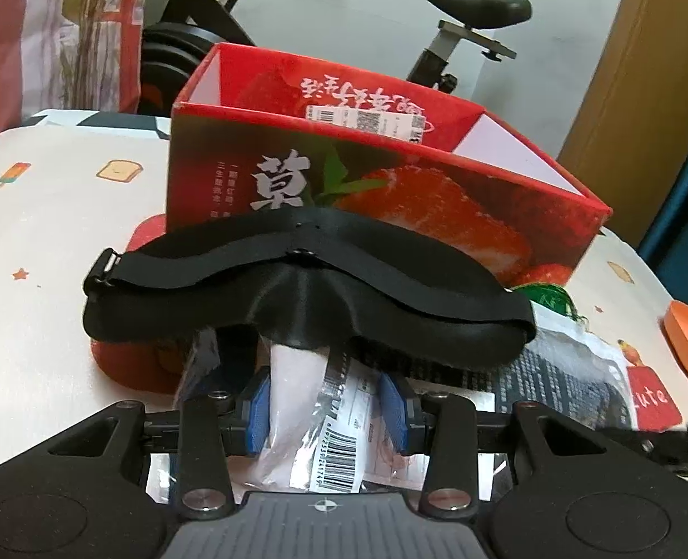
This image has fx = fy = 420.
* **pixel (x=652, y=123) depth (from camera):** 62 centimetres
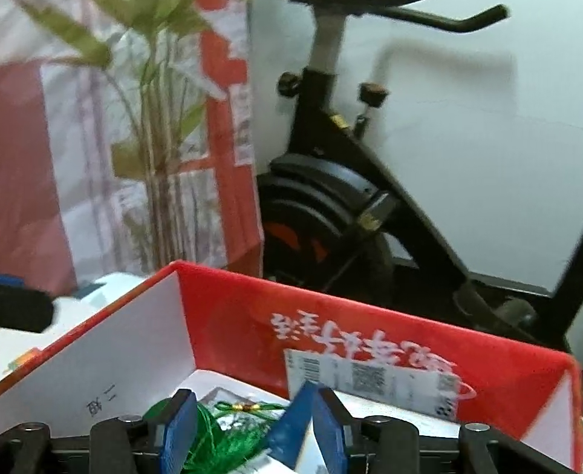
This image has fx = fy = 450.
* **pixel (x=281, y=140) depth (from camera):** 96 centimetres
